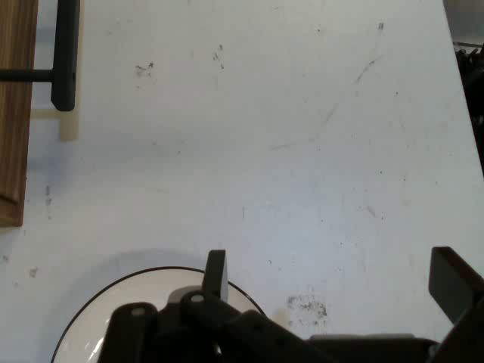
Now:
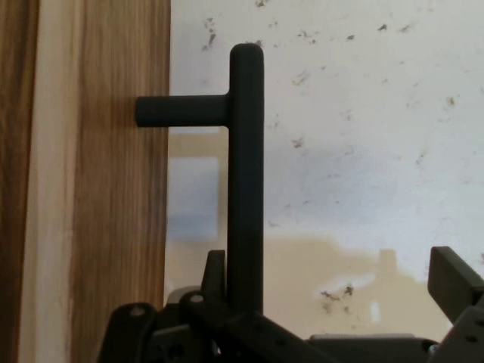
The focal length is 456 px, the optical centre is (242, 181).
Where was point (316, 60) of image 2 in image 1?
out of view
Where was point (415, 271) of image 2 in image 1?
[186, 54]
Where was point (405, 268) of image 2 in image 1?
[181, 53]
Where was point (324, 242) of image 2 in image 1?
[138, 41]
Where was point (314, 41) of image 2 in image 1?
out of view
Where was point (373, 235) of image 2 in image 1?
[165, 37]
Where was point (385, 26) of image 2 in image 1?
out of view
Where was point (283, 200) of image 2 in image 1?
[116, 19]
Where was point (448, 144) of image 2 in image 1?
out of view
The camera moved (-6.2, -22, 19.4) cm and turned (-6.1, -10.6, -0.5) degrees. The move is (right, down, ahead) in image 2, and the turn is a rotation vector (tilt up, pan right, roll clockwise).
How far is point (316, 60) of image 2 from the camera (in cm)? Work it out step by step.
In image 1: out of view, so can't triangulate
Depth by eye ≈ 26.3 cm
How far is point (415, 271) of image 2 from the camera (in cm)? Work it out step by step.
In image 1: (186, 54)
Lens distortion: small
Without the rotation = (186, 54) rotated by (6.1, 10.6, 0.5) degrees = (272, 0)
Disparity in y = 0 − 271 = -271 px
Pixels from centre = 0 − 181 = -181 px
Depth = (focal length × move down − pixels from centre × move ahead) / disparity = (456 × (-22) − (-181) × 19.4) / (-271) = (-10032 − (-3511.4)) / (-271) = -6520.6 / (-271) = 24.1 cm
